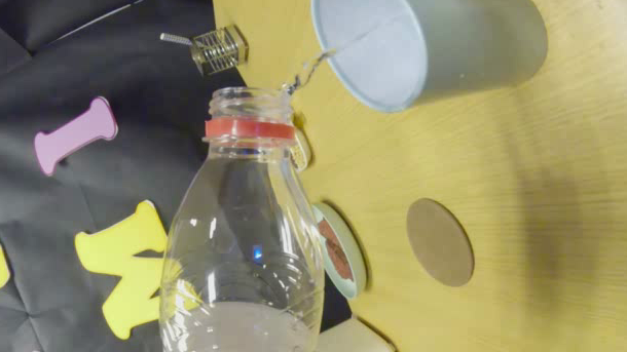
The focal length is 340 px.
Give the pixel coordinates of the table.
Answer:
[591,274]

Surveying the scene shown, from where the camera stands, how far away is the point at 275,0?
46.9 cm

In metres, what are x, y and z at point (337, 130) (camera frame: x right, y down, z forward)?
(0.039, -0.080, 0.520)

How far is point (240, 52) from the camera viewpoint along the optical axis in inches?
25.31

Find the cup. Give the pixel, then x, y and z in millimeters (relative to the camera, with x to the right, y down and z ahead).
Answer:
[421,28], at (46, -67, 115)

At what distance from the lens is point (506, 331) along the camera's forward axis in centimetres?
28.1

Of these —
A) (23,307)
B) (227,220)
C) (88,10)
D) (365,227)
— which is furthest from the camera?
(88,10)

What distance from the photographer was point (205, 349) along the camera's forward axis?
93mm

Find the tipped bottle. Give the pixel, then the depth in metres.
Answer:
(242, 284), 0.099 metres

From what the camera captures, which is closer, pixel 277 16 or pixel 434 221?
pixel 434 221

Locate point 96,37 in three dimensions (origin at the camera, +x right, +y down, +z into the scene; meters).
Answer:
(-0.662, -0.569, 0.858)

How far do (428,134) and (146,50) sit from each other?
890 millimetres

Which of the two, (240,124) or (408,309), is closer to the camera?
(240,124)

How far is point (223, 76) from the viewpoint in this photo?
862 mm

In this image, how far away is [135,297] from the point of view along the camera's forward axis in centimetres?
71.6

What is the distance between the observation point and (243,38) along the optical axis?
0.647 m

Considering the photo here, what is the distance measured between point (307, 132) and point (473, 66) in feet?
1.656

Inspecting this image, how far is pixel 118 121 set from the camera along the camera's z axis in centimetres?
81.0

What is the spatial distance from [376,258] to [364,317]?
0.258 metres

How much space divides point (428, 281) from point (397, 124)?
243 mm
